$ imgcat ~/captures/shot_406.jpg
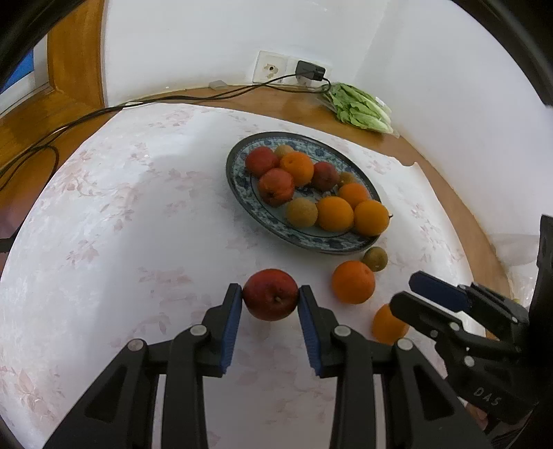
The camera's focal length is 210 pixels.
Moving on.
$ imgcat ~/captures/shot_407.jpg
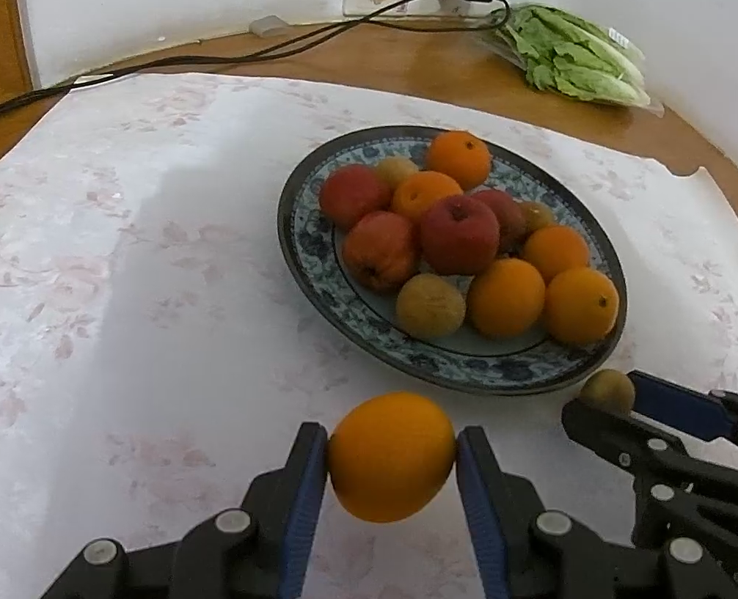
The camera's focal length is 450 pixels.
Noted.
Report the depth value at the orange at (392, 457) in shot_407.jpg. 4.1 in.
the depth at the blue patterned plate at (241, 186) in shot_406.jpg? 7.4 in.
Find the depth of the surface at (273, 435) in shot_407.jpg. 6.0 in.
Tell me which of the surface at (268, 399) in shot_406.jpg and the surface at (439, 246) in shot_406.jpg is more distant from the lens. The surface at (439, 246) in shot_406.jpg.
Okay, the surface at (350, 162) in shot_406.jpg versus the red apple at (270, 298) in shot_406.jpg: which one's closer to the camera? The red apple at (270, 298) in shot_406.jpg.
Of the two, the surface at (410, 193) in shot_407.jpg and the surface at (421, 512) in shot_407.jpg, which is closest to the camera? The surface at (421, 512) in shot_407.jpg.
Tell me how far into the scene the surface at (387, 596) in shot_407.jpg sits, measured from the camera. 4.9 in.
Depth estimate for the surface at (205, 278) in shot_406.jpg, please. 5.7 in.
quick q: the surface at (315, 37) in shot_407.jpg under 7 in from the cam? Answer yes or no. No.
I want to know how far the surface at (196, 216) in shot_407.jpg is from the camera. 8.3 in.
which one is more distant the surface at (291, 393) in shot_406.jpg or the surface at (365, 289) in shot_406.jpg The surface at (365, 289) in shot_406.jpg.
